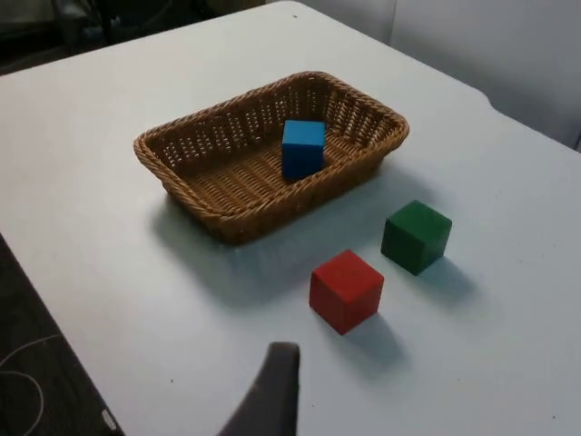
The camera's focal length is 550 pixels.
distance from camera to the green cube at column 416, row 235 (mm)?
~556 mm
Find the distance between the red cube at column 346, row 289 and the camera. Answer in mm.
~499 mm
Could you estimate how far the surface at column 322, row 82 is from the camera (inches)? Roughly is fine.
~30 in
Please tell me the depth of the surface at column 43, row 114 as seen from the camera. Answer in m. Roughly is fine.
~0.79 m
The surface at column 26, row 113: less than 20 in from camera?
no
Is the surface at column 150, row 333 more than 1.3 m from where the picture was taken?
no
